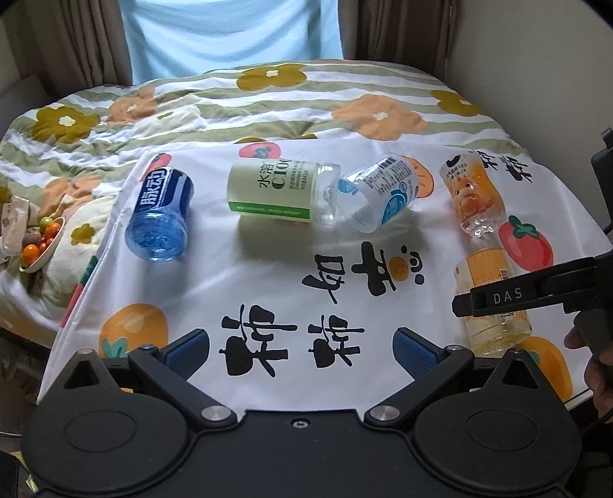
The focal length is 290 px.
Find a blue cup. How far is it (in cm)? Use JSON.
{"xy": [161, 218], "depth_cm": 24.4}
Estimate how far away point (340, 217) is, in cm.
29.8
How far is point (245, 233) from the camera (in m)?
0.293
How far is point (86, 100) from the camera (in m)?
0.879
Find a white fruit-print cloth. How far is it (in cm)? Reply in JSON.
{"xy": [268, 291], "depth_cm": 25.8}
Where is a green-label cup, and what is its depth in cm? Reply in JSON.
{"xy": [276, 189], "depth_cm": 25.6}
